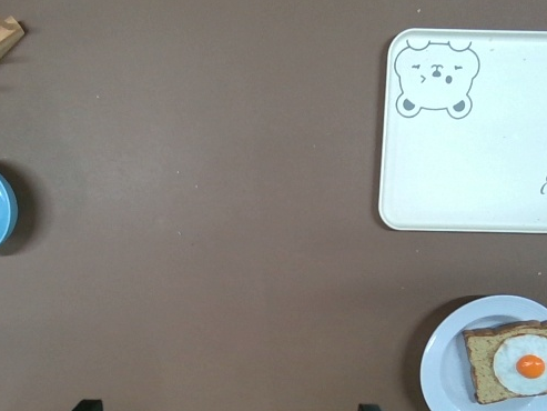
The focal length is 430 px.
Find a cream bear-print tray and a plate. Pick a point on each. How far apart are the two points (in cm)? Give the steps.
Cream bear-print tray: pixel (497, 114), depth ≈ 58.9 cm
Plate: pixel (446, 379), depth ≈ 63.1 cm
Offset in the image plane ≈ 37.9 cm
Depth offset = 63.1 - 58.9 = 4.2 cm
Straight-line distance = sqrt(offset in the image plane^2 + depth offset^2) = sqrt(37.9^2 + 4.2^2) = 38.1 cm
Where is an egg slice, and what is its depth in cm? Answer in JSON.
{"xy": [529, 360], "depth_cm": 58.6}
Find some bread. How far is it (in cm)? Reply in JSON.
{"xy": [483, 342], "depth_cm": 59.4}
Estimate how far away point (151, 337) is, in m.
0.643
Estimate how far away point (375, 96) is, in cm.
58.8
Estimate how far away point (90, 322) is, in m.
0.640
